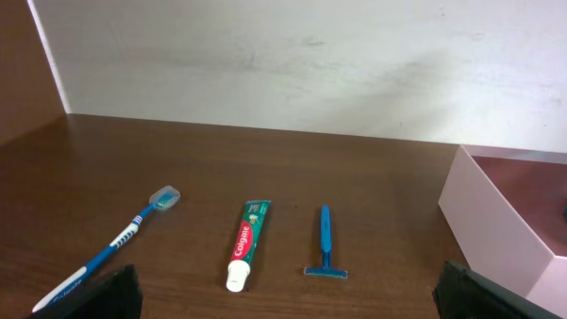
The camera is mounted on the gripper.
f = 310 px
Q: Give me the side offset to the toothbrush @ <161, 201>, measured from the fingertips. In cm, please. Number only. Count right as positive.
A: -16.3
Q: Give me the side offset to the toothpaste tube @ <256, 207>, measured from the fingertips. In cm, please. Number only. Positive means right.
A: -4.4
Q: What is the depth gap between the gripper fingertips and the toothbrush @ <161, 201>, along the approach direction only (cm)? Number only.
A: 25.6
Q: Question for the scene: gripper goes 10 centimetres ahead in its facing direction — is the toothpaste tube still beyond it? (yes/no)
A: yes
